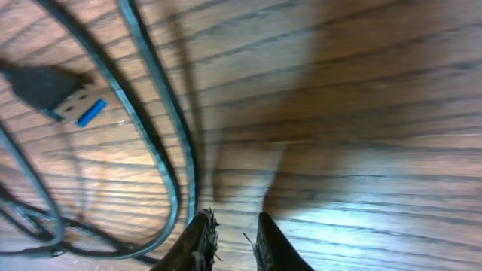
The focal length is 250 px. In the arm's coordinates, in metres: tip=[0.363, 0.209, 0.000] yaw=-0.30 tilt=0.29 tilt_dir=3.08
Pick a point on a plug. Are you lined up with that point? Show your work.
Plug: at (50, 89)
Spot straight below the gripper: (243, 209)
Error right in the picture ≈ -0.068 m
Error up in the picture ≈ 0.049 m
Picture right, in the arm's axes = (cos(yaw), sin(yaw)) = (cos(-0.30), sin(-0.30)) = (0.955, -0.296)
Picture up, in the arm's axes = (-sin(yaw), cos(yaw)) = (0.296, 0.955)
Move = error right · picture right + error up · picture up = -0.068 · (0.955, -0.296) + 0.049 · (0.296, 0.955) = (-0.050, 0.067) m
New position = tip + move = (0.363, 0.209) + (-0.050, 0.067) = (0.313, 0.276) m
Distance to move = √((-0.050)² + 0.067²) = 0.084 m
Lined up (within 0.02 m)? 0.084 ≥ 0.02, so no
